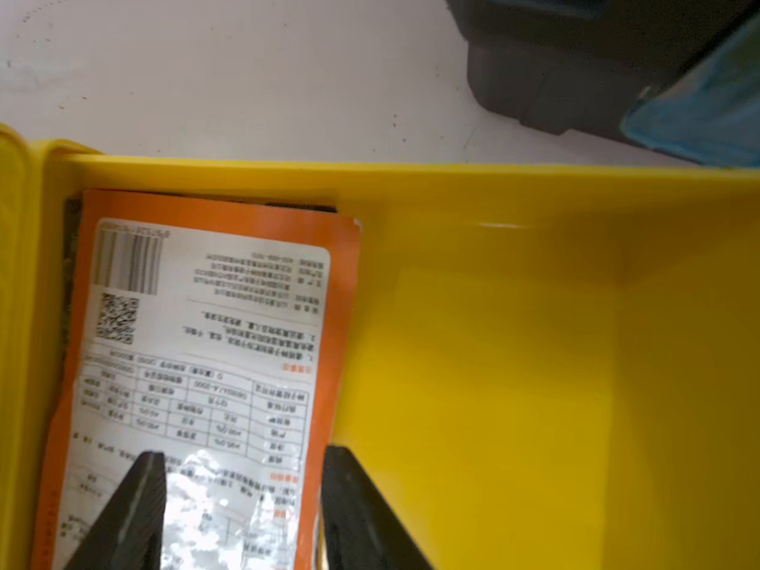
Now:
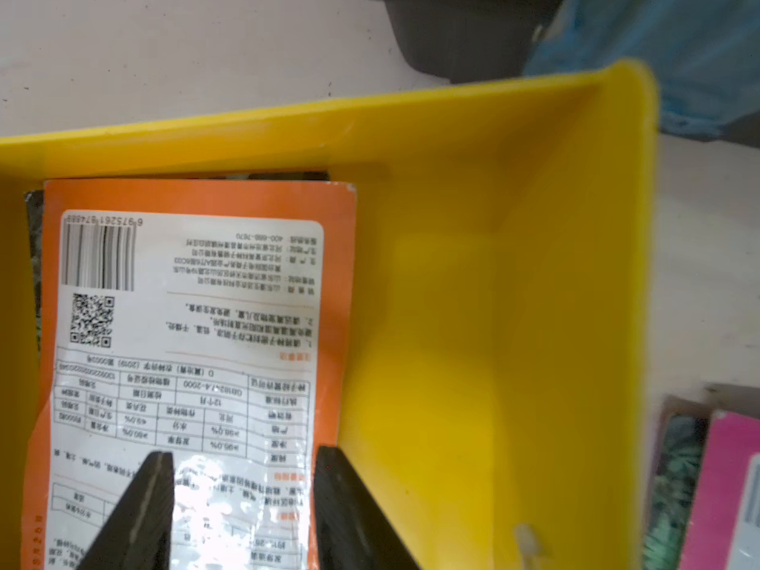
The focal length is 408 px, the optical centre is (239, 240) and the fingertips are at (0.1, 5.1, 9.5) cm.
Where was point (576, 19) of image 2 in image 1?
[702, 84]
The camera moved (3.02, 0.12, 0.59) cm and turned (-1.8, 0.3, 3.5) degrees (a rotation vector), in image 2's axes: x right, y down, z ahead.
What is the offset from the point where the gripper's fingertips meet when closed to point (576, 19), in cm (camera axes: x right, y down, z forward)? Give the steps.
Match in image 1: (702, 84)
Lens distortion: small
Corrected for the turn = (702, 84) rotated by (1.8, -0.3, -3.5) degrees = (693, 42)
Disparity in x = 693 - 576 = 117 px
Pixels from centre = 693 - 239 = 454 px
Depth = (focal length · move right - pixels from centre · move ahead) / disparity = (408 · 3.02 - 454 · 0.59) / 117 = (1232.16 - 267.86) / 117 = 964.3 / 117 = 8.2 cm
Right of the camera ≈ 6.8 cm
Down from the camera ≈ -4.2 cm
Offset = (right, down, depth) - fingertips = (6.8, -4.2, 8.2) - (0.1, 5.1, 9.5) = (6.7, -9.3, -1.3) cm
Between the fingers? no
